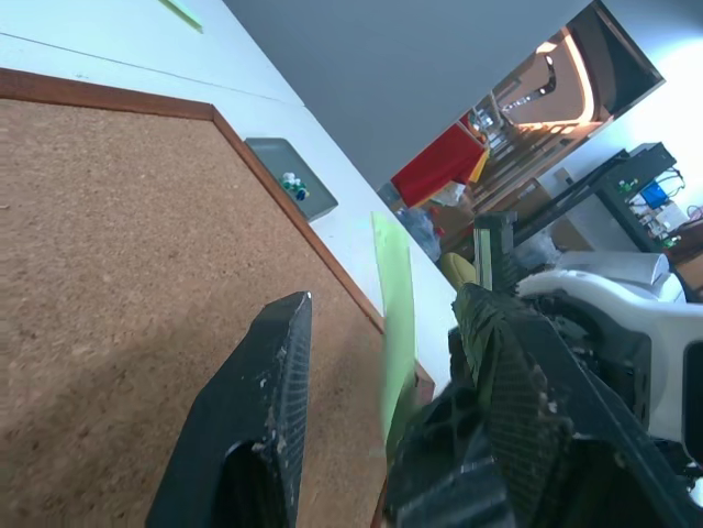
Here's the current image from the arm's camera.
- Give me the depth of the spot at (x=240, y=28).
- 63.5 cm
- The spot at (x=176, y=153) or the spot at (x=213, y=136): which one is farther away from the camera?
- the spot at (x=213, y=136)
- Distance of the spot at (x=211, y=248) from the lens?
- 23.7 cm
